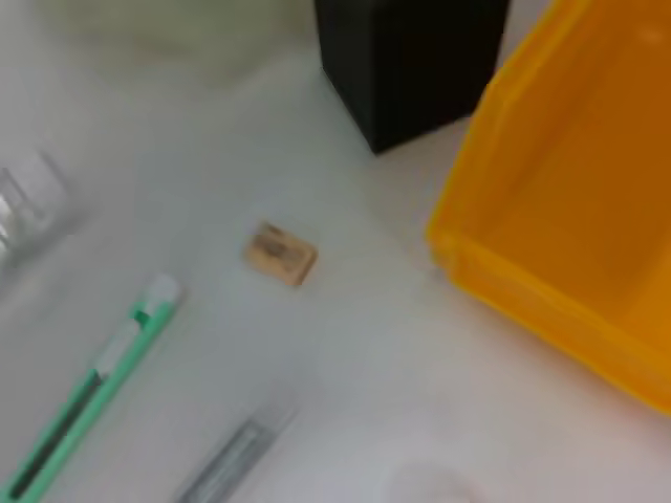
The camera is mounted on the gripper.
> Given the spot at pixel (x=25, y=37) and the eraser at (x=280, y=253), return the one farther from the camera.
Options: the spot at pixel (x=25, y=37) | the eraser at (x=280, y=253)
the spot at pixel (x=25, y=37)
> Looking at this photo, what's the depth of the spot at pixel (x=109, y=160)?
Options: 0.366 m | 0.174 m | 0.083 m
0.366 m
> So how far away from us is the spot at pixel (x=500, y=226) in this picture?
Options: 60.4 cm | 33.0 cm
33.0 cm
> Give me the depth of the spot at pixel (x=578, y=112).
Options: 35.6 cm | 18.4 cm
35.6 cm
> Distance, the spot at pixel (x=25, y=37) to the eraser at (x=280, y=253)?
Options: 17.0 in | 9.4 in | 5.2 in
9.4 in
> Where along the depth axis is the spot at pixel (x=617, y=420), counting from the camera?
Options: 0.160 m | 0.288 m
0.288 m
